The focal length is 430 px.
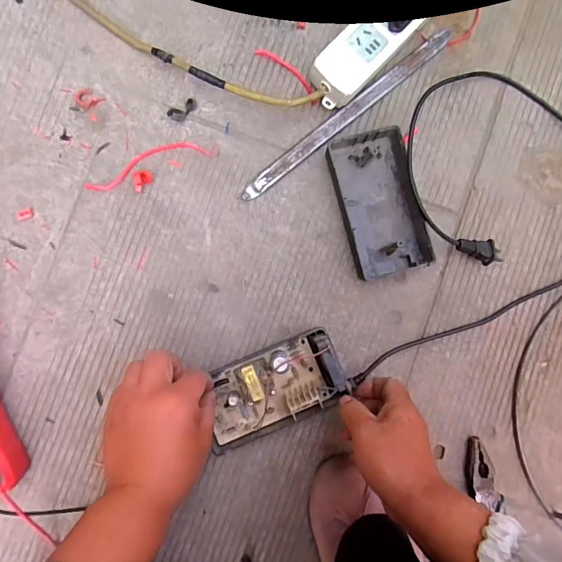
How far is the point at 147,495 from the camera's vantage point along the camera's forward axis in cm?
31.3

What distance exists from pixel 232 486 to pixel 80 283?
0.879ft

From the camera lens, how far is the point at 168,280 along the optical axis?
1.498ft

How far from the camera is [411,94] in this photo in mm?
481

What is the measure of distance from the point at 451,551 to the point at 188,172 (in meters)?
0.406

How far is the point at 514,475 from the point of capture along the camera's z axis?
46.6cm

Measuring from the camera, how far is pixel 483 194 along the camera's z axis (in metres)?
0.480

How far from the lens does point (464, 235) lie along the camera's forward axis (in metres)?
0.477

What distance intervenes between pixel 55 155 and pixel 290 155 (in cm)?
24.9

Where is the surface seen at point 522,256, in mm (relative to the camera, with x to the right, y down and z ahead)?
(271, -28, 480)

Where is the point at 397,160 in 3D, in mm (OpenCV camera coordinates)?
(128, -132, 471)

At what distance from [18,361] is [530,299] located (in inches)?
21.85

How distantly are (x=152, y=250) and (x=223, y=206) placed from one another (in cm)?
8.9

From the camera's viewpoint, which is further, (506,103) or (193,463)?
(506,103)

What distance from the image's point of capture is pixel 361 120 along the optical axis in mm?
475

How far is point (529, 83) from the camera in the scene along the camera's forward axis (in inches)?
19.23

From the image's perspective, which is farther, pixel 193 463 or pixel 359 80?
pixel 359 80

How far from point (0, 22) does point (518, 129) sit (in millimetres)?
577

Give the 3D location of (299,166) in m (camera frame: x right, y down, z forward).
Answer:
(0.020, -0.125, 0.467)

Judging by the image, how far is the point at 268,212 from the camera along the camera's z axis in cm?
46.5

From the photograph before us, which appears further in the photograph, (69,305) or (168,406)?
(69,305)
